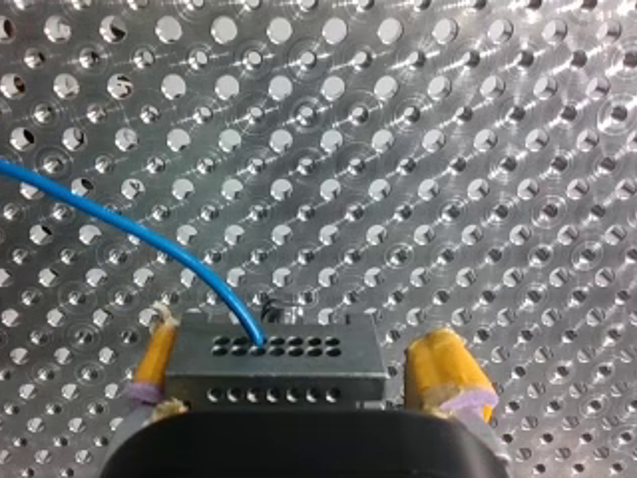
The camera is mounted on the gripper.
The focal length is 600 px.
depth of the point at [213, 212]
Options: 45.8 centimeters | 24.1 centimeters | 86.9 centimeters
24.1 centimeters
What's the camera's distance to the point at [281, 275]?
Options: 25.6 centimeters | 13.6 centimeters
25.6 centimeters
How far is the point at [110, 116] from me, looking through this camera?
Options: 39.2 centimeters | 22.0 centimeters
22.0 centimeters
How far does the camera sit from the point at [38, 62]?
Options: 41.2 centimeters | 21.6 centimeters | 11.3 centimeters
21.6 centimeters
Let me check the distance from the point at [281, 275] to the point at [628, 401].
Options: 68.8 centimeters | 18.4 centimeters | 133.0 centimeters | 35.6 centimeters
18.4 centimeters
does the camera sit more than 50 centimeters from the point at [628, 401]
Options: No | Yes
No
